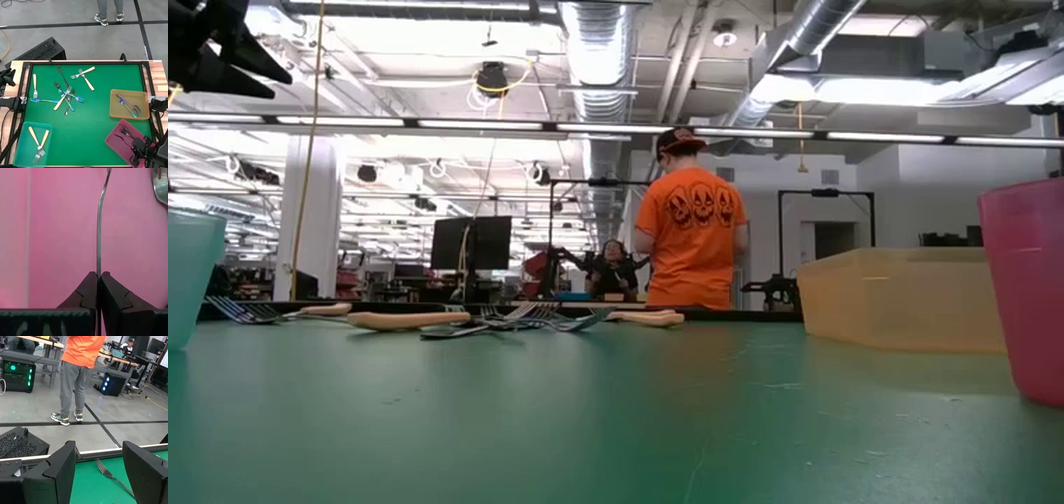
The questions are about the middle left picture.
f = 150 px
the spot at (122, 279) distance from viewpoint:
14 centimetres
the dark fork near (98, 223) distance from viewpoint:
14 centimetres
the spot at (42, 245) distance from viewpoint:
15 centimetres
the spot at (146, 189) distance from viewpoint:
14 centimetres
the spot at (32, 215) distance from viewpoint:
15 centimetres
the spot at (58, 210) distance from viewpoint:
15 centimetres
